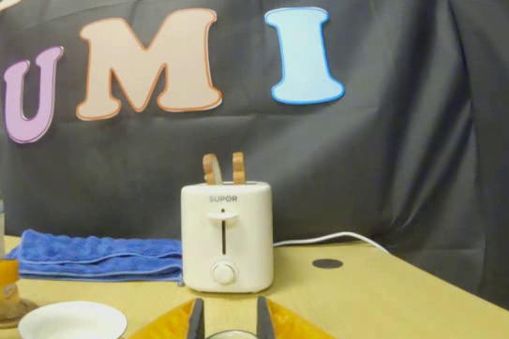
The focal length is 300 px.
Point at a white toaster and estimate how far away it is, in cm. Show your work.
Position in the image: (226, 207)
Endpoints: (182, 238), (272, 236)
Span in pixels = √((272 - 182)² + (238 - 236)²) = 90 px
Real span ≈ 13.2 cm
Distance = focal length × real span / span in pixels = 300 × 13.2 / 90 = 44.0 cm
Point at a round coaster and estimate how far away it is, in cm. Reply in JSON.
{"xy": [26, 302], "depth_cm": 32.2}
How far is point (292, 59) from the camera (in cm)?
71.3
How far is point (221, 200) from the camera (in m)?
0.42
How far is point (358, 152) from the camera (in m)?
0.70
